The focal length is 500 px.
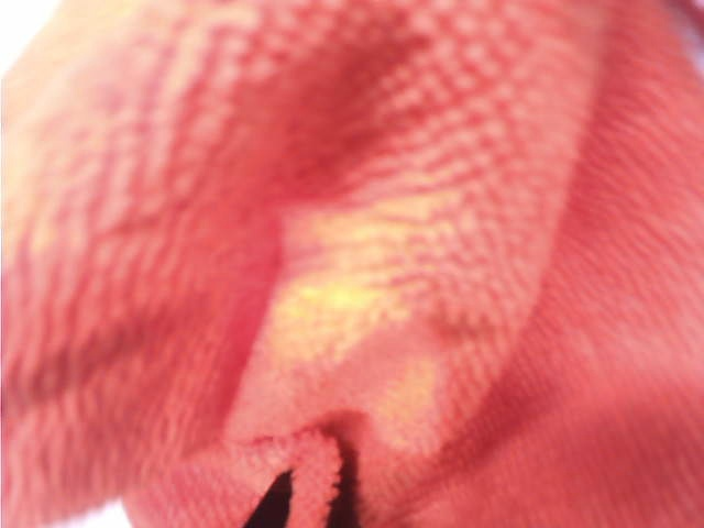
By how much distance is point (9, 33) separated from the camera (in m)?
0.160
